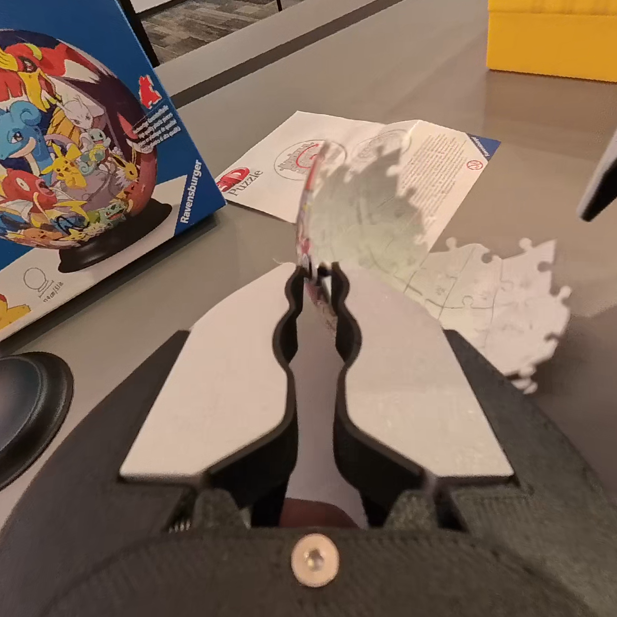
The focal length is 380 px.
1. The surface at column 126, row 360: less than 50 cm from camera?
yes
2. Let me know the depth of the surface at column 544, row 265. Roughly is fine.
Close to 18 cm.
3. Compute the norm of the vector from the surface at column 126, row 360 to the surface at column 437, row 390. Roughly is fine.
Close to 21 cm.
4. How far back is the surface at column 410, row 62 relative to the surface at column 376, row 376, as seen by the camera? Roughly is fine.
Depth difference is 34 cm.
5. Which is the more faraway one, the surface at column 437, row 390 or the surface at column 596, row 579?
The surface at column 437, row 390, it's more distant.
